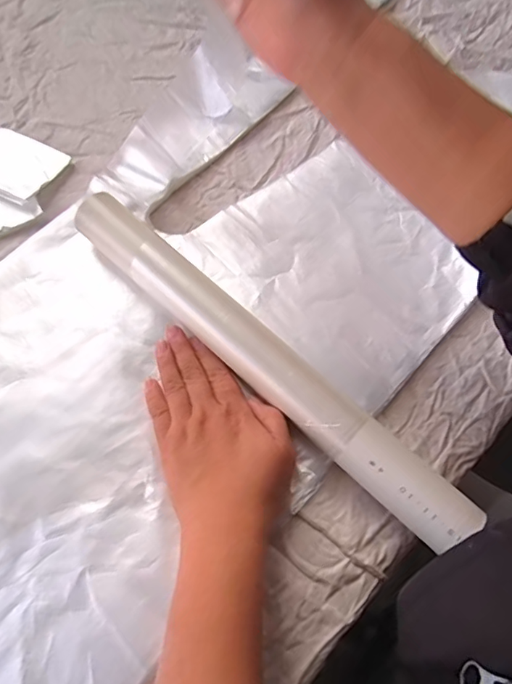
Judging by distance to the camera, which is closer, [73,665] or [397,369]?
[73,665]

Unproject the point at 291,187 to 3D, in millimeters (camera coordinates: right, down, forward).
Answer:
(31, -135, 440)

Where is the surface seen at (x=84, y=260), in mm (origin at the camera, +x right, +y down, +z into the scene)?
(-141, -67, 414)

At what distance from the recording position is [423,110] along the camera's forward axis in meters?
0.257

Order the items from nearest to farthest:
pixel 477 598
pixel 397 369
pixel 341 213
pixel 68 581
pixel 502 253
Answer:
1. pixel 477 598
2. pixel 502 253
3. pixel 68 581
4. pixel 397 369
5. pixel 341 213

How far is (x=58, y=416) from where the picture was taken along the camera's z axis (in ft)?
1.166

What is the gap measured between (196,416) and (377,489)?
12.9 centimetres

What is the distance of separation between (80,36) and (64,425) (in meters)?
0.422

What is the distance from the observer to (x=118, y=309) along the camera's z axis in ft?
1.305

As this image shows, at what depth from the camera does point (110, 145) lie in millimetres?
469

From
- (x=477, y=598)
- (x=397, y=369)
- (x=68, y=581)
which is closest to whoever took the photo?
(x=477, y=598)

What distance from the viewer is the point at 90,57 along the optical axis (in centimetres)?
51.8

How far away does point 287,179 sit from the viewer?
1.458ft

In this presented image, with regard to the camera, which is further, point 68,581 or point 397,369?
point 397,369

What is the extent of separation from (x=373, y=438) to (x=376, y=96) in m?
0.204

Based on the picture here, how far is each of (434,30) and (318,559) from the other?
20.65 inches

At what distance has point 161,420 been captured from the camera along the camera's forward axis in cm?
35.5

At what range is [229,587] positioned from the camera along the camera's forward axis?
278 mm

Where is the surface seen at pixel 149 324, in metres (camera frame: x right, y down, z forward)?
(-0.083, -0.013, 0.393)

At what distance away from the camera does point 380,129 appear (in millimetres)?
274

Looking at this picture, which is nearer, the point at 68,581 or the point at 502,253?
the point at 502,253

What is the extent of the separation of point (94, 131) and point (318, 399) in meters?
0.335

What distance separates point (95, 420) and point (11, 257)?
0.535 feet
